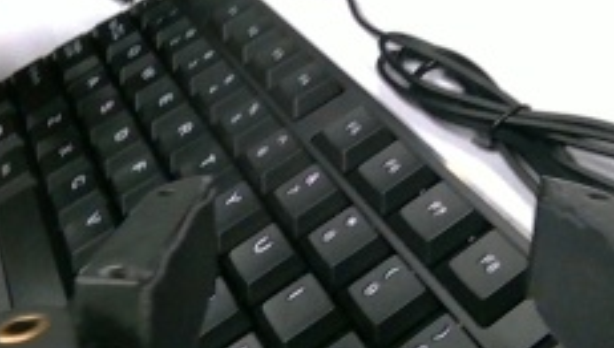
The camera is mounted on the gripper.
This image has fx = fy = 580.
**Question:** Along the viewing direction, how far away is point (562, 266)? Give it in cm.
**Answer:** 9 cm

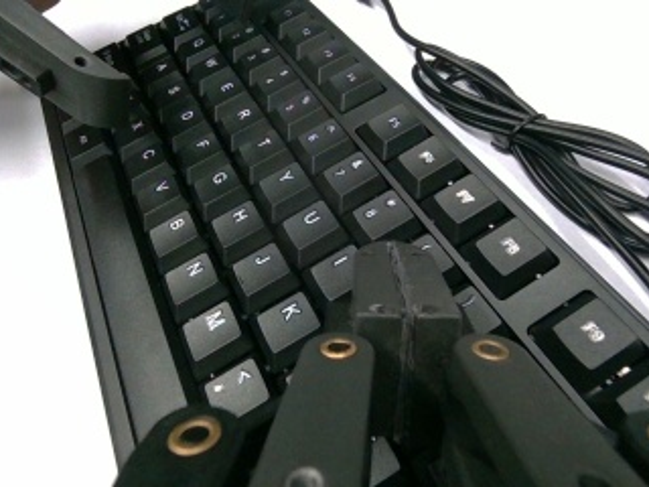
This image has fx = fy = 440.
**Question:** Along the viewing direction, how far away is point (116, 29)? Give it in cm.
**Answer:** 25 cm

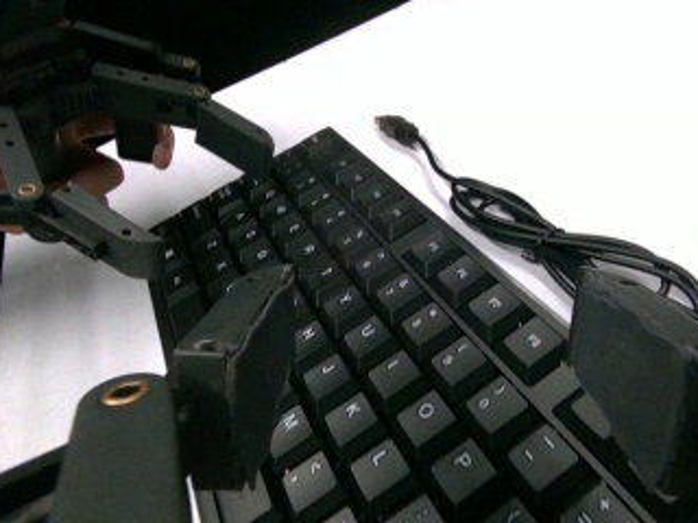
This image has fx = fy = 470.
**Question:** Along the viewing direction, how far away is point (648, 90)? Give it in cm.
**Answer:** 25 cm

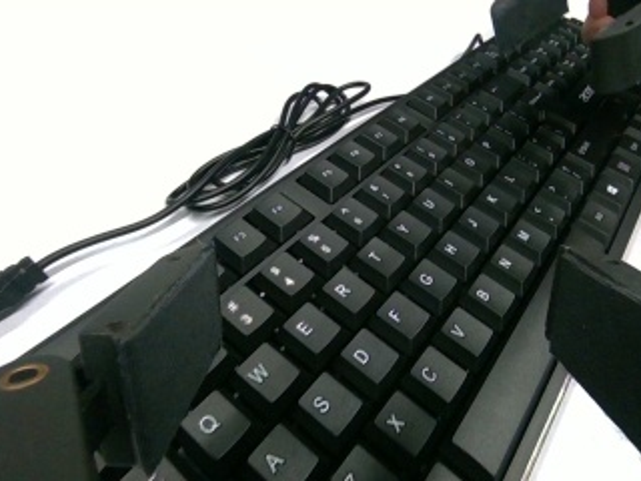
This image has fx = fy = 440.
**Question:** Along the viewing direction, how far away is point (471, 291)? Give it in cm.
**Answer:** 15 cm

